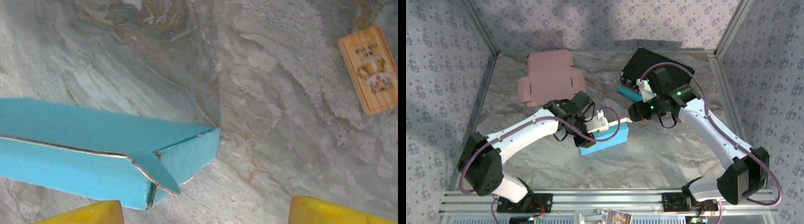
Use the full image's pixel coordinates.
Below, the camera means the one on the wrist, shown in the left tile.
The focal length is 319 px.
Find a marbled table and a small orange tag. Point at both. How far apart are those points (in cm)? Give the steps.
Marbled table: pixel (63, 2), depth ≈ 31.8 cm
Small orange tag: pixel (373, 70), depth ≈ 22.9 cm
Difference in the image plane ≈ 27.4 cm
Depth difference = 31.8 − 22.9 = 8.9 cm
Straight-line distance = √(difference in the image plane² + depth difference²) = √(27.4² + 8.9²) = 28.8 cm
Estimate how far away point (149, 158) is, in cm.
13.9
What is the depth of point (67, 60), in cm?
31.5
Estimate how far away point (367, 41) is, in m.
0.231
